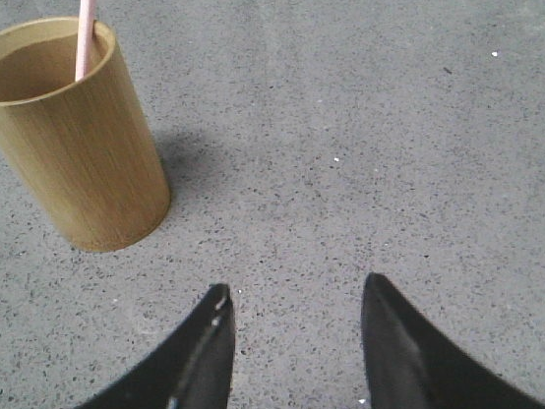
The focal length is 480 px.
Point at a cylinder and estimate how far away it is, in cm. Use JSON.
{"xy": [73, 136], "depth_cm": 25.0}
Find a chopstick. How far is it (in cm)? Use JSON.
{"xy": [87, 13], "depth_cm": 27.2}
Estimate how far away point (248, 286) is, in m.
0.306
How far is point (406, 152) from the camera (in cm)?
37.9
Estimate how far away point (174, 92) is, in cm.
44.1
